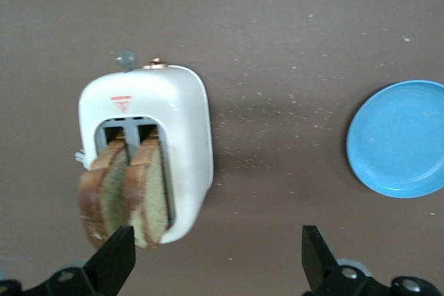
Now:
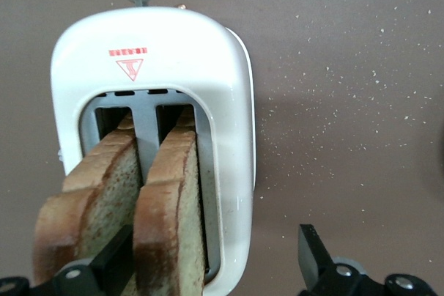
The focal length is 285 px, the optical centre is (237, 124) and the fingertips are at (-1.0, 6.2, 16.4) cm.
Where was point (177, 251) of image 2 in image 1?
[143, 195]
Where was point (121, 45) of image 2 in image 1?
[117, 94]
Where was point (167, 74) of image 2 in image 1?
[142, 109]
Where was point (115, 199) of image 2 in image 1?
[115, 176]
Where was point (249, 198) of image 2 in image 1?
[195, 178]
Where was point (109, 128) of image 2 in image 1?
[111, 138]
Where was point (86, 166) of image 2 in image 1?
[100, 158]
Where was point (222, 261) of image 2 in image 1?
[177, 214]
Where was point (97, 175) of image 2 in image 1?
[106, 162]
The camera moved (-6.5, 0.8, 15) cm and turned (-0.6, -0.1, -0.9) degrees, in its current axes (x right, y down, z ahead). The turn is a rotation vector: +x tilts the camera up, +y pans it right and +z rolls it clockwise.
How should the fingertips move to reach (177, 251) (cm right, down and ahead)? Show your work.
Same point in image 1: (143, 195)
Lens distortion: small
Without the rotation = (143, 195) rotated by (0.6, 0.1, 0.9) degrees = (143, 190)
Disparity in y = 190 − 251 = -61 px
Pixels from centre = 190 − 124 = 66 px
Depth = (focal length × move down − pixels from centre × move ahead) / disparity = (285 × 0.8 − 66 × 15) / (-61) = (228 − 990) / (-61) = -762 / (-61) = 12.5 cm
Right of the camera = (x − centre x) × depth / focal length = (177 − 237) × 12.5 / 285 = -2.6 cm
Down from the camera = (y − centre y) × depth / focal length = (251 − 124) × 12.5 / 285 = 5.6 cm
From the fingertips = (right, down, depth) − fingertips = (-2.6, 5.6, 12.5) − (-1.0, 6.2, 16.4) = (-1.6, -0.6, -3.9) cm
Would the fingertips close on that exact spot? maybe
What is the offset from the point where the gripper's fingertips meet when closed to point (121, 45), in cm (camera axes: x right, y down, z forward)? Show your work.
Same point in image 1: (117, 94)
Lens distortion: small
Without the rotation = (117, 94) rotated by (0.6, 0.1, 0.9) degrees = (118, 89)
Disparity in y = 89 − 45 = 44 px
Pixels from centre = 89 − 124 = -35 px
Depth = (focal length × move down − pixels from centre × move ahead) / disparity = (285 × 0.8 − (-35) × 15) / 44 = (228 − (-525)) / 44 = 753 / 44 = 17.1 cm
Right of the camera = (x − centre x) × depth / focal length = (121 − 237) × 17.1 / 285 = -7.0 cm
Down from the camera = (y − centre y) × depth / focal length = (45 − 124) × 17.1 / 285 = -4.7 cm
From the fingertips = (right, down, depth) − fingertips = (-7.0, -4.7, 17.1) − (-1.0, 6.2, 16.4) = (-6.0, -10.9, 0.7) cm
Would the fingertips close on that exact spot? no
